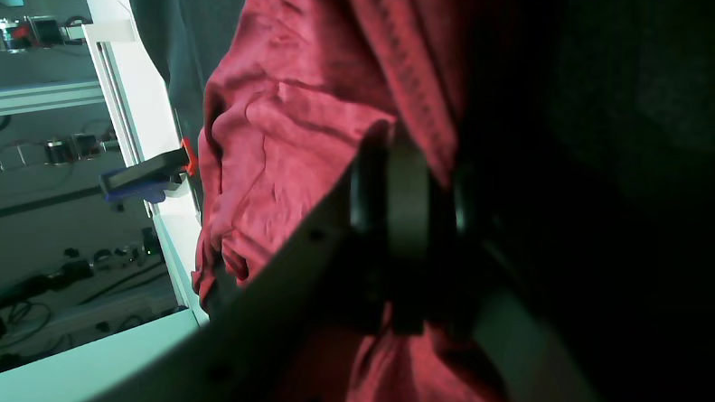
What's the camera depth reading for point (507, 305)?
73 millimetres
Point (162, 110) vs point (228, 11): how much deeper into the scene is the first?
336 millimetres
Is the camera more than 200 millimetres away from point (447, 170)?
no
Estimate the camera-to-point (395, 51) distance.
93 millimetres
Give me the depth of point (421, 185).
91 millimetres
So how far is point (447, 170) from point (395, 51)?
25 millimetres
